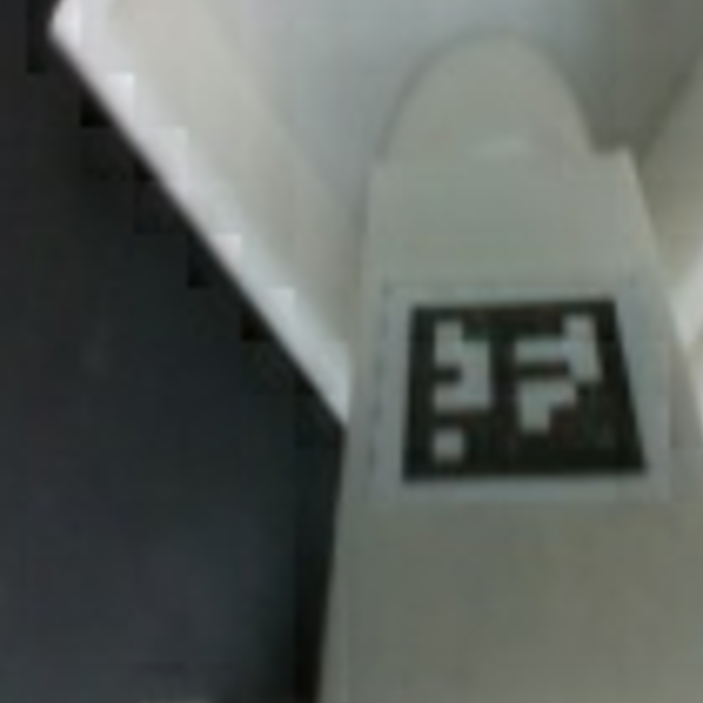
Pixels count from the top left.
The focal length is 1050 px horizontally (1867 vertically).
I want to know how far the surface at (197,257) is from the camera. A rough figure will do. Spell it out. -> sixteen centimetres
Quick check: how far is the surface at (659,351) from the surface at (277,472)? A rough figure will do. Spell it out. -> nine centimetres
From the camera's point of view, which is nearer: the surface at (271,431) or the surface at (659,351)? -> the surface at (659,351)
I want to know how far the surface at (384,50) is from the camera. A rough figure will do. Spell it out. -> fifteen centimetres
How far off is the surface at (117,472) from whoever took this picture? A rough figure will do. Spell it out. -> seventeen centimetres
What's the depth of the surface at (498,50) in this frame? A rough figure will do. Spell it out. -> fifteen centimetres
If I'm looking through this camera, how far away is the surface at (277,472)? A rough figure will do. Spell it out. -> seventeen centimetres
